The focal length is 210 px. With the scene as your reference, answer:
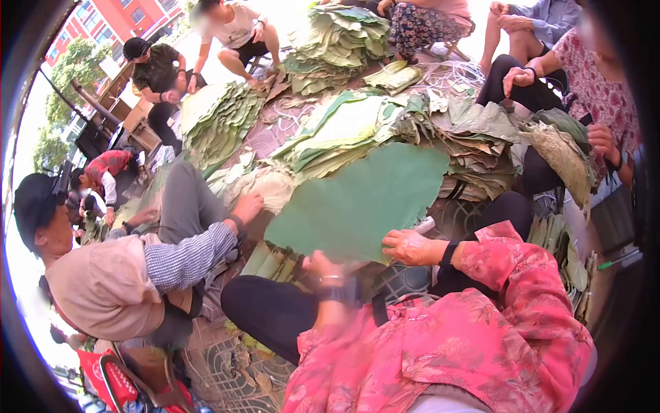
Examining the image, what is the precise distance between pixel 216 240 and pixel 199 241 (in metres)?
0.045

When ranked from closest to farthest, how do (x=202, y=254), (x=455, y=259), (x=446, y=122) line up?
(x=455, y=259)
(x=202, y=254)
(x=446, y=122)

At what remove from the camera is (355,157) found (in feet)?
2.170

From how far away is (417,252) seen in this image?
0.408 m

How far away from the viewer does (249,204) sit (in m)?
0.619

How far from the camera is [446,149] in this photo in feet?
1.762

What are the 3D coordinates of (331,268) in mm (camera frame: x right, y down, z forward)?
(15, 161, 473)

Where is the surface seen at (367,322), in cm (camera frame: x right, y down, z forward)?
(8.5, 24.5, 36.2)

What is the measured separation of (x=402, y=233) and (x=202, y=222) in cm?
64.5

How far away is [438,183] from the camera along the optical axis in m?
0.527

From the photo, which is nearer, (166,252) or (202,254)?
(166,252)

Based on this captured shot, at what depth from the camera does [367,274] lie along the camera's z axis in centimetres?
69.6

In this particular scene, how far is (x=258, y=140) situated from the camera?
112.3cm

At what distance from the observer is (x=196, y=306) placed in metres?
0.502

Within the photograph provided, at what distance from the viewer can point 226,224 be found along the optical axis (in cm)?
52.4

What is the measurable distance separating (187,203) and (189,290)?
274 mm

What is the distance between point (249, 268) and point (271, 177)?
1.299ft

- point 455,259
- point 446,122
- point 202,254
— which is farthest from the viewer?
point 446,122

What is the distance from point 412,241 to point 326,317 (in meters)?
0.240

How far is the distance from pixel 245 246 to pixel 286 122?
689mm

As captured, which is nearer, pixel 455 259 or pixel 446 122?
pixel 455 259

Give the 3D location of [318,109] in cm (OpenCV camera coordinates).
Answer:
(-3.2, -47.7, 106.6)
